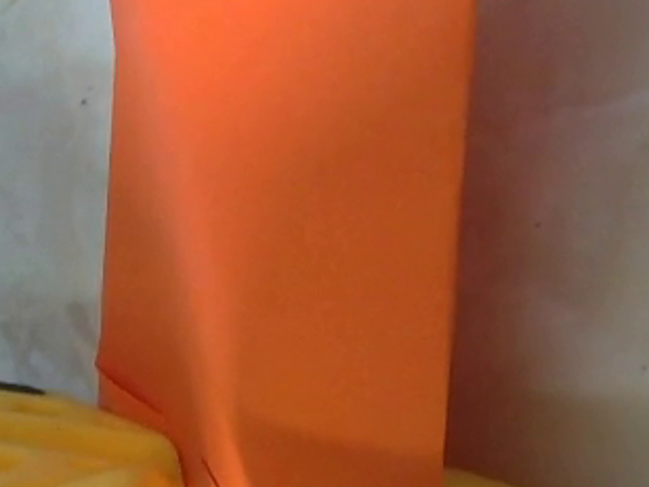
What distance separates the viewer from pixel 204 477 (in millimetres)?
120

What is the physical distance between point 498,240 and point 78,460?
0.069 meters

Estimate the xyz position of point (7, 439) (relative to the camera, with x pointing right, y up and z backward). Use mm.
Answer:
(-50, -31, -128)

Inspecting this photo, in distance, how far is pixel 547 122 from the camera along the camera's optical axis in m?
0.085

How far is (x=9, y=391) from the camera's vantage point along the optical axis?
5.84 inches

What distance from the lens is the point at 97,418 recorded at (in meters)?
0.139

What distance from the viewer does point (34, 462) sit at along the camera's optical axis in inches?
4.54

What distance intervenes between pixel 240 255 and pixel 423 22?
1.31 inches

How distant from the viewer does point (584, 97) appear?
8.2 centimetres

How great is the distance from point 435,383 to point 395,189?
1.9cm

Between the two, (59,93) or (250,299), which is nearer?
(250,299)

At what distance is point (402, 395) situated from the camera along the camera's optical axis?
0.268ft

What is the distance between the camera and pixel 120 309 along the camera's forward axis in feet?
0.463

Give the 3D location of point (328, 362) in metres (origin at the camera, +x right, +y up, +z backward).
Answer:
(0.000, -0.012, -0.087)

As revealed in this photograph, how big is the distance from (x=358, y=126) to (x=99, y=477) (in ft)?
0.148

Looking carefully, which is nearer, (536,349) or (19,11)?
(536,349)

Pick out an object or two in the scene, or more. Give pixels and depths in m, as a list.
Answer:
- paper (297, 103): 0.084 m
